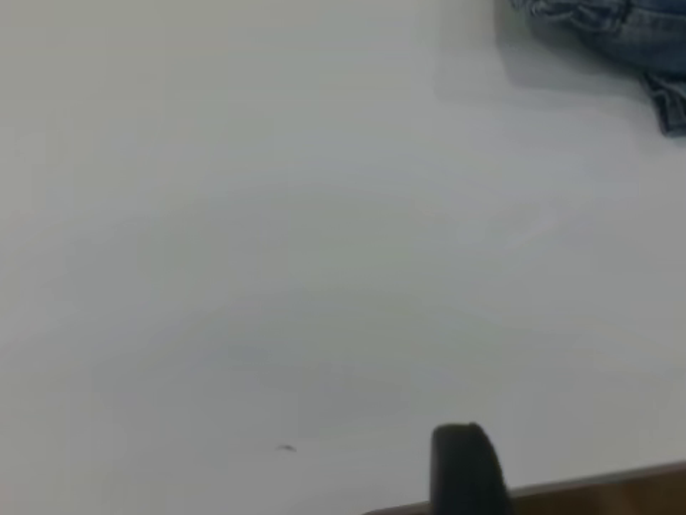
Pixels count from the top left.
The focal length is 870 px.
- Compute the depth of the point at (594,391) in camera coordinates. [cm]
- 39.2 cm
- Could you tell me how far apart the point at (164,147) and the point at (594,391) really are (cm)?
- 25.8 cm
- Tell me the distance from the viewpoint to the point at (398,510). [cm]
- 36.3 cm
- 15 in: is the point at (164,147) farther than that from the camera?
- Yep
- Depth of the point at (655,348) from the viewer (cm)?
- 40.5 cm
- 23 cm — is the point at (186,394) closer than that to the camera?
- Nope
